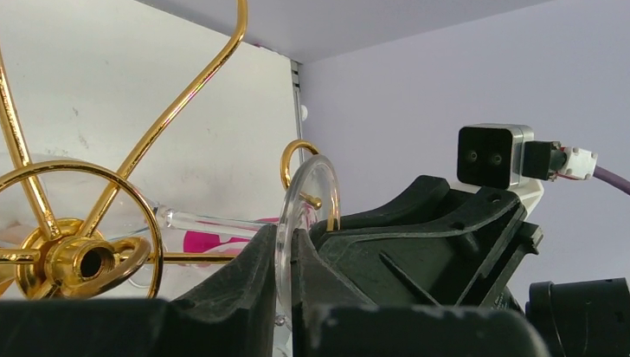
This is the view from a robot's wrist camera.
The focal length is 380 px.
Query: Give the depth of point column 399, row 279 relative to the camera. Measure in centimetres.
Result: 18.5 cm
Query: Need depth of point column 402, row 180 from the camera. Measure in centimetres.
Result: 81.9 cm
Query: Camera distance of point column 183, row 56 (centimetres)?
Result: 56.0 cm
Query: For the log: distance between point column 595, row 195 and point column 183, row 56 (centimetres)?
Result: 73.3 cm
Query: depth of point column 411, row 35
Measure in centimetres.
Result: 78.6 cm
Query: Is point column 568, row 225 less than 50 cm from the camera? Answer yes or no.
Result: No
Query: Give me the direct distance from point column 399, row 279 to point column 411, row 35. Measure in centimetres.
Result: 71.0 cm
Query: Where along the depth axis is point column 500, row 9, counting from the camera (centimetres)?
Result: 70.0 cm
